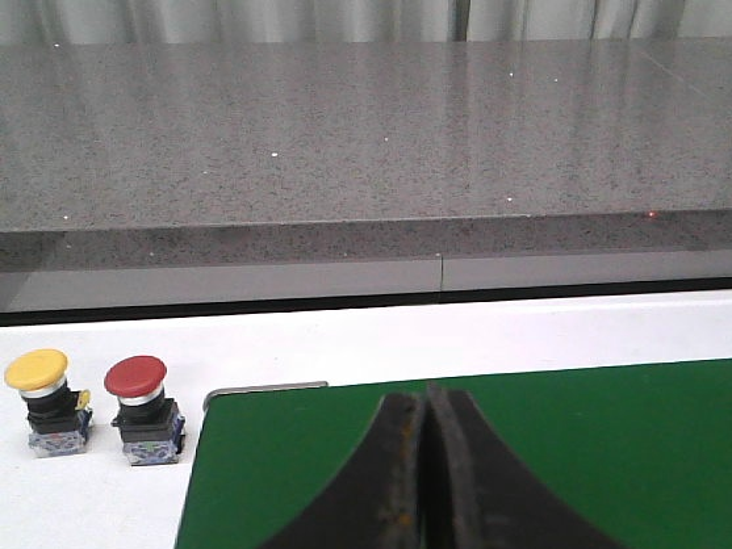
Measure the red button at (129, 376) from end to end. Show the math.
Real span ≈ 3.7 cm
Edge pixels: (105, 376), (163, 376)
Apparent span = 163 - 105 = 58 px
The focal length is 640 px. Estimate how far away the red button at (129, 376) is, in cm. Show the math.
Depth = focal length × real span / apparent span = 640 × 3.7 / 58 = 40.8 cm
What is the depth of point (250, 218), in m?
0.569
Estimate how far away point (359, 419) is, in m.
0.406
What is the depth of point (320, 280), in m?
0.609
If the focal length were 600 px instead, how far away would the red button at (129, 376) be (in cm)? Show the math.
Depth = focal length × real span / apparent span = 600 × 3.7 / 58 = 38.3 cm
